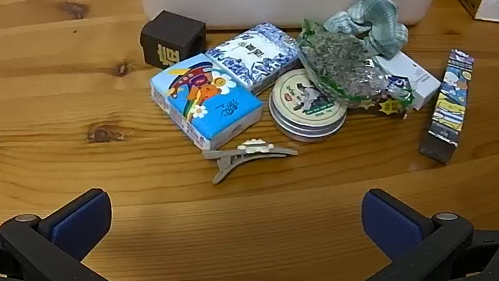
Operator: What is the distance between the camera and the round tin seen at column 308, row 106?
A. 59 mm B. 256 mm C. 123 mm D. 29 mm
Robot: B.
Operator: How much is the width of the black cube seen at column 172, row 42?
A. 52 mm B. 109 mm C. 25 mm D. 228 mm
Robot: A.
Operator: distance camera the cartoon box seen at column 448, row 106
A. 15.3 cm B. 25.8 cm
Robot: B.
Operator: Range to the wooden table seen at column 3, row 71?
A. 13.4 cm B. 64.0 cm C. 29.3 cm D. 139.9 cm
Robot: C.
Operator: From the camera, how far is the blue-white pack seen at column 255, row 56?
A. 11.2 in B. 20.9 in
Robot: A.
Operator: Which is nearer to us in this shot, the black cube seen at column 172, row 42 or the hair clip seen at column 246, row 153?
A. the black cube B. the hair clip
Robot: B.
